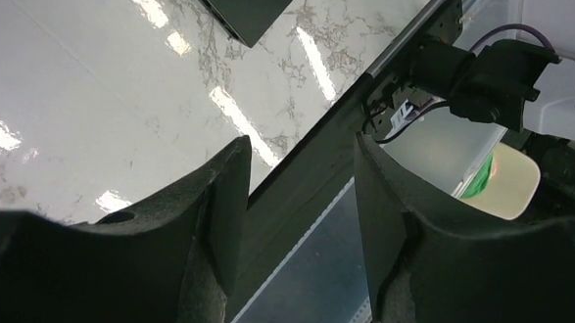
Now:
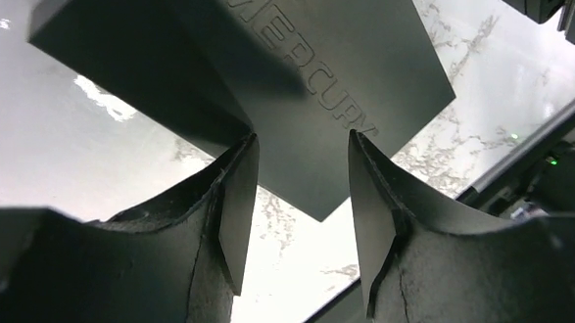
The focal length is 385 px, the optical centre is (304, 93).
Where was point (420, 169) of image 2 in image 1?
[323, 41]
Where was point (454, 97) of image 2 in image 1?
out of view
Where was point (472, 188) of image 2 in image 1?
[368, 73]
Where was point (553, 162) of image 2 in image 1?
[424, 49]
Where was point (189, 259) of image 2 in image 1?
on the gripper
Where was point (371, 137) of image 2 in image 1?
out of view
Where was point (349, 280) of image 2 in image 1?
[281, 153]
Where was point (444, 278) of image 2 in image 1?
on the gripper
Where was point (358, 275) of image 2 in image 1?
[288, 149]
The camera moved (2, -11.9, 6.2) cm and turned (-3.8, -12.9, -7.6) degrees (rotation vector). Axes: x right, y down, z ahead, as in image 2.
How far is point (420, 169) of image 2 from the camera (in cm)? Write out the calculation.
Match in image 1: (323, 41)
Lens distortion: small
Without the rotation = (323, 41) rotated by (3.8, 12.9, 7.6) degrees = (422, 21)
Disparity in y = 21 − 169 = -148 px
Pixels from centre = 21 − 93 = -72 px
Depth = (focal length × move down − pixels from centre × move ahead) ÷ disparity = (385 × (-11.9) − (-72) × 6.2) ÷ (-148) = (-4581.5 − (-446.4)) ÷ (-148) = -4135.1 ÷ (-148) = 27.9 cm
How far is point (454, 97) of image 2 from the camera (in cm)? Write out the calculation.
Match in image 1: out of view, so can't triangulate
Estimated depth ≈ 20.3 cm
